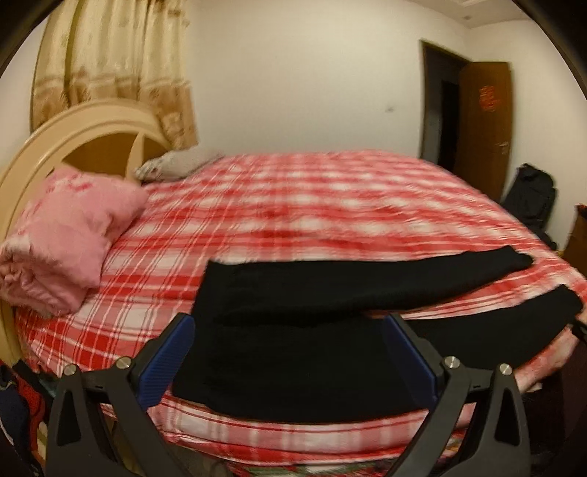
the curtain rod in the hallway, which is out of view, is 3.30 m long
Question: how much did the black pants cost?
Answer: i can't tell the price of the pants from a photo.

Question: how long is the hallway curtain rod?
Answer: 3.30 m

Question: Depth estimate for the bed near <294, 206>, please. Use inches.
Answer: ~26.6 in

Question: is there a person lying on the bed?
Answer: no, nobody's on it

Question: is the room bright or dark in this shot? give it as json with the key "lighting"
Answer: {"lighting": "bright"}

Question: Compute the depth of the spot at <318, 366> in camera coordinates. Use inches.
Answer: ~10.3 in

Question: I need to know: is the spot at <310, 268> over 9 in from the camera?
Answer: yes

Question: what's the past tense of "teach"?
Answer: taught

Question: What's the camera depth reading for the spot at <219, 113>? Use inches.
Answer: ~77.6 in

